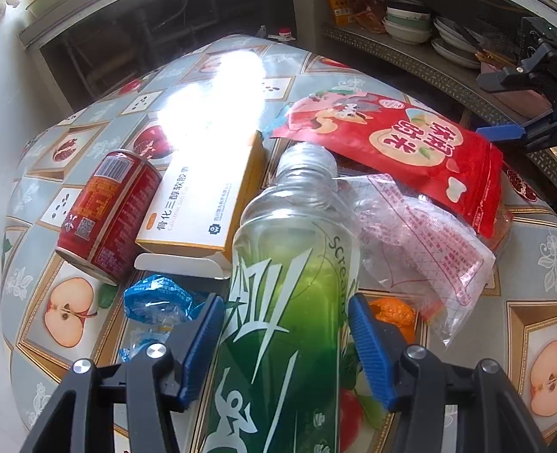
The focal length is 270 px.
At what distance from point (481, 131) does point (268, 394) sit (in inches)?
11.05

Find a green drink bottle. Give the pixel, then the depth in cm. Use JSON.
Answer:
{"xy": [282, 291], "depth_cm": 9.9}

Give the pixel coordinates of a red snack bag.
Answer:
(412,139)

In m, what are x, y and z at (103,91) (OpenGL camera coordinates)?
(-0.914, 0.715, -1.036)

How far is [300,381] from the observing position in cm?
8.1

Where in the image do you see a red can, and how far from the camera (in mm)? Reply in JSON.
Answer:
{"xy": [109, 212], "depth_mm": 153}

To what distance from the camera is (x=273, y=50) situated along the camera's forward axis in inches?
14.93

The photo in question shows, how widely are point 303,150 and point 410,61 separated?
720 millimetres

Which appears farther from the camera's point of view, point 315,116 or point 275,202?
point 315,116

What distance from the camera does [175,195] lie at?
182mm

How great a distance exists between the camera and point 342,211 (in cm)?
12.6

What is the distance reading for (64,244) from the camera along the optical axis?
13.5cm

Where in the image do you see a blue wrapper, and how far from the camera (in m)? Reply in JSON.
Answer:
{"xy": [157, 299], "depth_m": 0.138}

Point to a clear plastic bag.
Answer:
(420,234)

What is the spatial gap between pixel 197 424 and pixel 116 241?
0.13 m

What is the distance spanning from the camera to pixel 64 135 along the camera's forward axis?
1.110 ft

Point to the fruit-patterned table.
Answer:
[551, 255]

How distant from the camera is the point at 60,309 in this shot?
0.557 feet

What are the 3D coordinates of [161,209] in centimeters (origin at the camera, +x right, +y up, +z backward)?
(-8.3, 1.3, -17.6)

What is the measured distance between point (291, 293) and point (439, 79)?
767 mm

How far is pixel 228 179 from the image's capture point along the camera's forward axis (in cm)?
18.5

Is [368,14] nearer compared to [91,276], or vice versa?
[91,276]

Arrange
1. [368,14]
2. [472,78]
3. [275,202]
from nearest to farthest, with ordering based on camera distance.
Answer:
[275,202] < [472,78] < [368,14]
